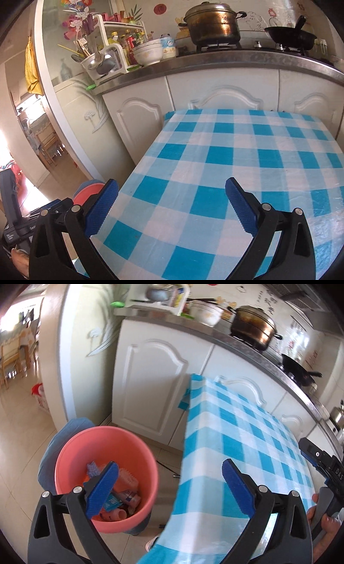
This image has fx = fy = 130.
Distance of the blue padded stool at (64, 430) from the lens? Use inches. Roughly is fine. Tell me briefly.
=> Approximately 10 inches.
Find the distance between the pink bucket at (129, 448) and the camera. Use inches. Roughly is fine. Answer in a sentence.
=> It's about 12 inches away.
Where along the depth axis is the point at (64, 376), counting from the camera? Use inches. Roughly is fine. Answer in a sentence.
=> That's 13 inches.
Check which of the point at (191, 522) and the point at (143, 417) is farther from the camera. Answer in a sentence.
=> The point at (143, 417) is more distant.
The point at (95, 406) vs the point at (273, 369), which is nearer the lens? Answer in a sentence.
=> That's the point at (273, 369).
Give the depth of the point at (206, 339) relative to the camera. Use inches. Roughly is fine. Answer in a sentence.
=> Its depth is about 16 inches.
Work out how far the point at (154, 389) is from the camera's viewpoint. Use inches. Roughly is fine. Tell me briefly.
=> Roughly 24 inches.
